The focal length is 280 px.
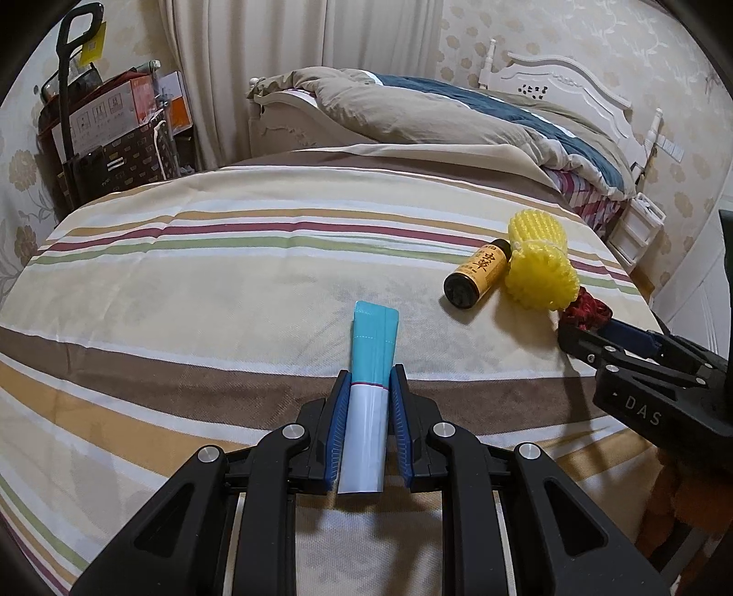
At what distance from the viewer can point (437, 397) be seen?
128 millimetres

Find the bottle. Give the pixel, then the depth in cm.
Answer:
(477,274), 15.4 cm

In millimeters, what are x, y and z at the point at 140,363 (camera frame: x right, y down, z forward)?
(-128, 31, 118)

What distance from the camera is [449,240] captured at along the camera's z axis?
21.0cm

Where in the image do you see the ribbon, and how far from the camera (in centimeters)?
(589, 314), 14.9 centimeters

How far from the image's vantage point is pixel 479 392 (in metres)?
0.131

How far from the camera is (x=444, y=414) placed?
0.122m

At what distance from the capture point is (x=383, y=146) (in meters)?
0.298

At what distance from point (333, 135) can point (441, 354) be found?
1.983ft

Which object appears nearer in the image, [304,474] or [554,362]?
[304,474]

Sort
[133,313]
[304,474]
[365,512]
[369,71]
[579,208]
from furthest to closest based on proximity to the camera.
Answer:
[369,71], [579,208], [133,313], [365,512], [304,474]

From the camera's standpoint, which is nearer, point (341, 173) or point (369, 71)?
point (341, 173)

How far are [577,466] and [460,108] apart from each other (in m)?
0.560

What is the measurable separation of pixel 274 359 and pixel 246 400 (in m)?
0.025

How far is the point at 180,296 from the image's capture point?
5.93 inches

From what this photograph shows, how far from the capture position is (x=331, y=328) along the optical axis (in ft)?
0.487

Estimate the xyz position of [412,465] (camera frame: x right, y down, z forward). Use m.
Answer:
(0.012, 0.042, 0.066)

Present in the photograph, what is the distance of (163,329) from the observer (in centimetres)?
13.4

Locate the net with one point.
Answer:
(541, 266)

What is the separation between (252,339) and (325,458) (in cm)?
8.8

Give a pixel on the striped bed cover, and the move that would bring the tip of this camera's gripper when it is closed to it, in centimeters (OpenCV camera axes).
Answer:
(183, 294), offset (-11.7, -4.4, 2.2)
